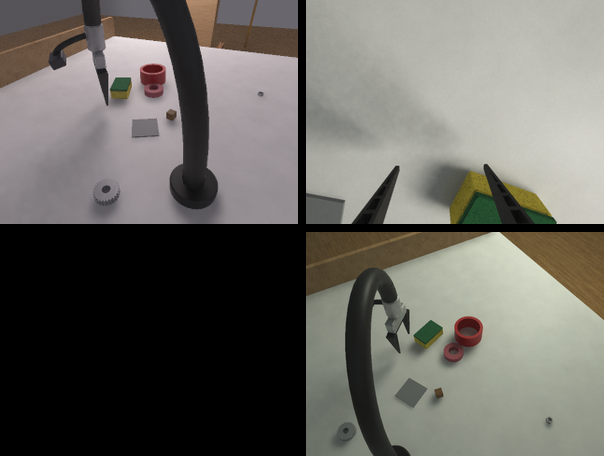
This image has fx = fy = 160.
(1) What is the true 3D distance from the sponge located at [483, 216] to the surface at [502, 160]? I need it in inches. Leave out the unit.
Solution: 2
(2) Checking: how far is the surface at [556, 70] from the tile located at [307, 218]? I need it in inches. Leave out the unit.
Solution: 12
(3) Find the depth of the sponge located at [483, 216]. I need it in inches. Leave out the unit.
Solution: 6
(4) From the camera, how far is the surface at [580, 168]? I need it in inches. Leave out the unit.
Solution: 8
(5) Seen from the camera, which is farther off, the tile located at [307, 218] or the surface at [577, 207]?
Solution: surface at [577, 207]
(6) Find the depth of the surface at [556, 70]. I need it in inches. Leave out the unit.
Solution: 6
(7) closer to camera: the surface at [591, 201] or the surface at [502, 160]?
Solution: surface at [502, 160]
